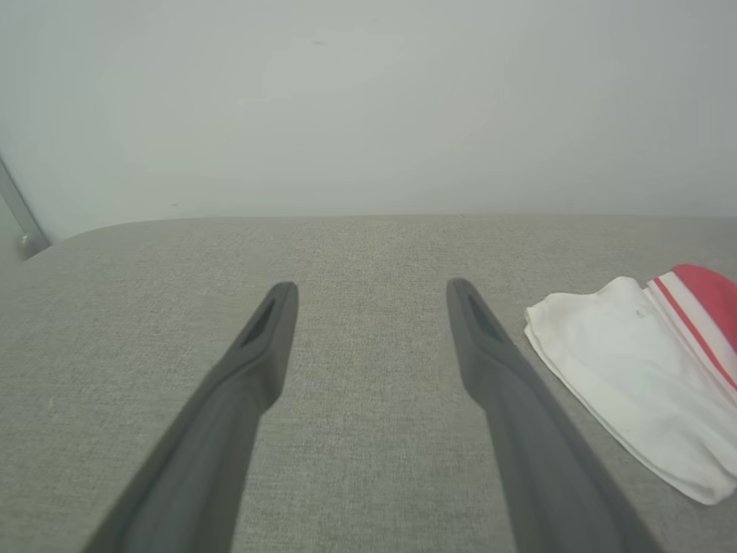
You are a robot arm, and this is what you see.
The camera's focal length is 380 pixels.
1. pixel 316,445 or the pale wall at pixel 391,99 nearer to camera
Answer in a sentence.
Between the pale wall at pixel 391,99 and pixel 316,445, the nearer to the camera turns out to be pixel 316,445.
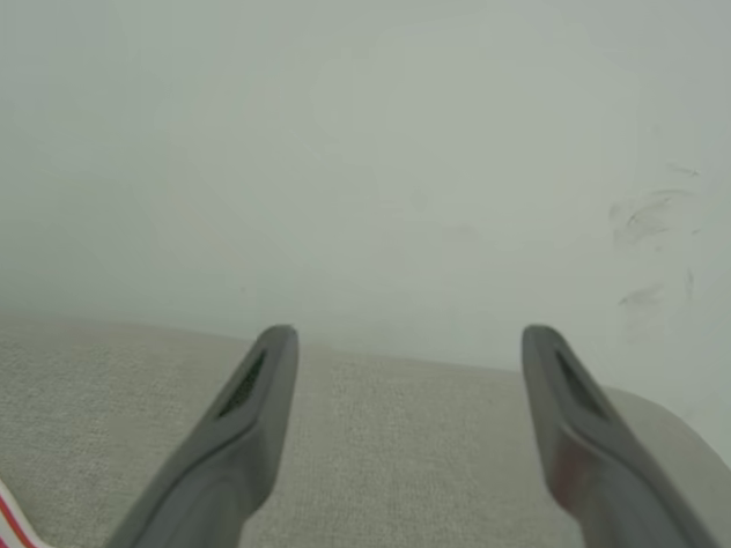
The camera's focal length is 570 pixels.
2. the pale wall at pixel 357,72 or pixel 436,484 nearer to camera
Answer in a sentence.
Between pixel 436,484 and the pale wall at pixel 357,72, the nearer to the camera turns out to be pixel 436,484.
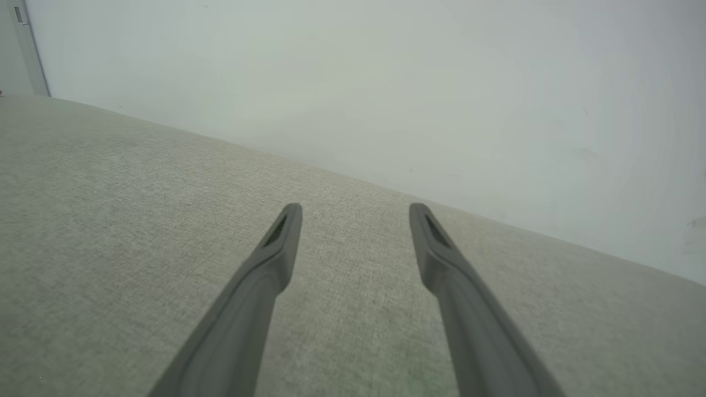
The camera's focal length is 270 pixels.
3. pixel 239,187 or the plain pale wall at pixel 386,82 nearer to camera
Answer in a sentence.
Between the plain pale wall at pixel 386,82 and pixel 239,187, the nearer to the camera turns out to be pixel 239,187.
